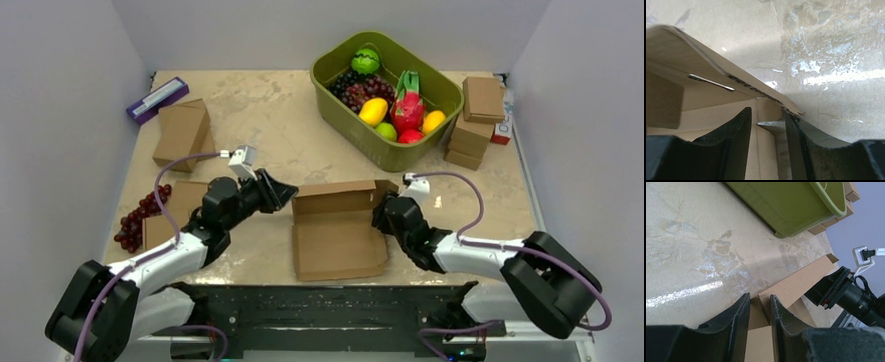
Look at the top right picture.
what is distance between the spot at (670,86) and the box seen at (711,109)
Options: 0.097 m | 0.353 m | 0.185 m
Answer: 0.097 m
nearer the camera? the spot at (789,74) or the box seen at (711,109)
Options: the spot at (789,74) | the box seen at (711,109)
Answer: the spot at (789,74)
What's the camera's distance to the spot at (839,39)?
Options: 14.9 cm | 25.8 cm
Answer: 14.9 cm
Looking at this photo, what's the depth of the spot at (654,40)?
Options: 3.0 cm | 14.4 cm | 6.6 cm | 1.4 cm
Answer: 6.6 cm
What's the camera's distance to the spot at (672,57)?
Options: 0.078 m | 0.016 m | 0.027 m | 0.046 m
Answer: 0.078 m
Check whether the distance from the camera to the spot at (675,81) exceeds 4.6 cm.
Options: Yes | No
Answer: Yes
